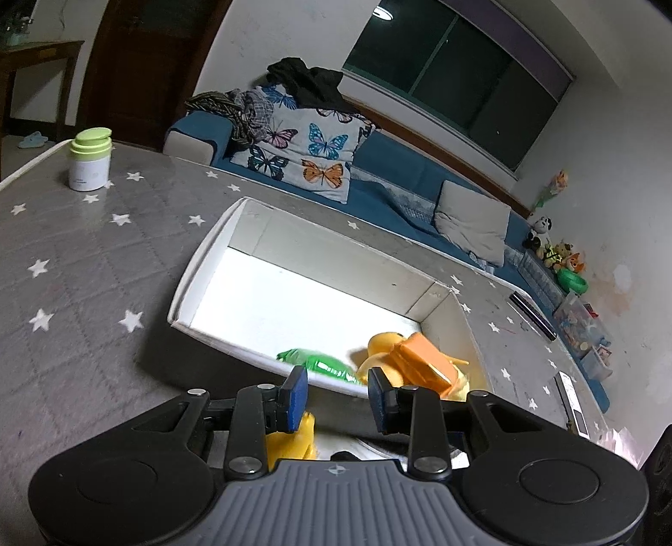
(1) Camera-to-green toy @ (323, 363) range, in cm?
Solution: 21.3 cm
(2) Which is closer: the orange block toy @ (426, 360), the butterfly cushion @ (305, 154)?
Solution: The orange block toy
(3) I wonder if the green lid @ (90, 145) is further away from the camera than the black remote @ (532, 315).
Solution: Nope
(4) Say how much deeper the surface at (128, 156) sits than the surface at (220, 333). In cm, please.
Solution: 17.2 cm
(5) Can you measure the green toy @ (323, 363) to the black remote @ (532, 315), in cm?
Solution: 68.6 cm
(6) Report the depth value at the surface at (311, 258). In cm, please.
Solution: 36.7 cm
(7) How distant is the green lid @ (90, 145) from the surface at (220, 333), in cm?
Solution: 31.1 cm
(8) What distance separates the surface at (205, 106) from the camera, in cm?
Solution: 121.3 cm
